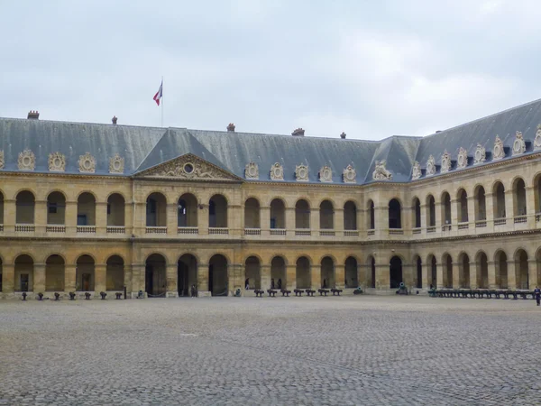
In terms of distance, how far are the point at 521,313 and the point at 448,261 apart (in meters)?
30.4

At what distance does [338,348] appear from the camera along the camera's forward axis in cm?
2009

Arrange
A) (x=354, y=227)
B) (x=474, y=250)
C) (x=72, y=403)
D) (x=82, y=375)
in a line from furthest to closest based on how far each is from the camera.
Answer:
(x=354, y=227) > (x=474, y=250) > (x=82, y=375) > (x=72, y=403)

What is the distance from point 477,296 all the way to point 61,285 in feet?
105

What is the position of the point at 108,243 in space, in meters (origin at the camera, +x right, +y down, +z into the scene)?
(-12.83, 3.18, 62.66)

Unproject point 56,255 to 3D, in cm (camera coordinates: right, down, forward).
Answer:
(-1710, 421, 6309)

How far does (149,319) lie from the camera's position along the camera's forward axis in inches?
1256

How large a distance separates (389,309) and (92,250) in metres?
30.9

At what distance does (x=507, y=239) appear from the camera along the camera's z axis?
55.1 metres

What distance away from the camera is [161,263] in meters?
65.9

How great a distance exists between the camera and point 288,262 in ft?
219

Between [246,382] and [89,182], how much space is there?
50154 millimetres

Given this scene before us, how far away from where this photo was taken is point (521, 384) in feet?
45.8

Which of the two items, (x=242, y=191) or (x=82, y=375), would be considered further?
(x=242, y=191)

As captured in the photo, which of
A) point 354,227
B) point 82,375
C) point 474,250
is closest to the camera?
point 82,375

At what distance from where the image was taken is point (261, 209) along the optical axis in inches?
2616

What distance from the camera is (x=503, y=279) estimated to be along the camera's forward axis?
57.9m

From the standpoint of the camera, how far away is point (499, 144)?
56.4 m

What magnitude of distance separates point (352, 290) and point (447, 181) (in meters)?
13.1

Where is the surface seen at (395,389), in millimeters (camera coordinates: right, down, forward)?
(2184, 3257, 13820)

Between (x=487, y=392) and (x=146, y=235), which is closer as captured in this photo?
(x=487, y=392)

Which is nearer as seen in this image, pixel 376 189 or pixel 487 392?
pixel 487 392

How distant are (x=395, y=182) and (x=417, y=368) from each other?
51584 millimetres
